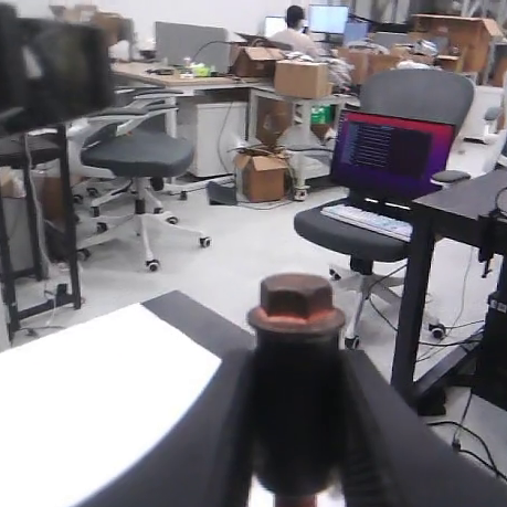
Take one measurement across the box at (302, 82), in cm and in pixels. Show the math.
True span ≈ 19.6 cm
Edges: (301, 97), (304, 62)
Span in the image = √((304 - 301)² + (97 - 62)²) = 35 px
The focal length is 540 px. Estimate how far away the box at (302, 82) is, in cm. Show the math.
Depth = focal length × true span / span in the image = 540 × 19.6 / 35 = 302.4 cm
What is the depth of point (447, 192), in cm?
144.7
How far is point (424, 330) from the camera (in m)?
2.075
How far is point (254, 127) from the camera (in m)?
3.650
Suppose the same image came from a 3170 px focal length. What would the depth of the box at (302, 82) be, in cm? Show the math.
Depth = focal length × true span / span in the image = 3170 × 19.6 / 35 = 1775.2 cm
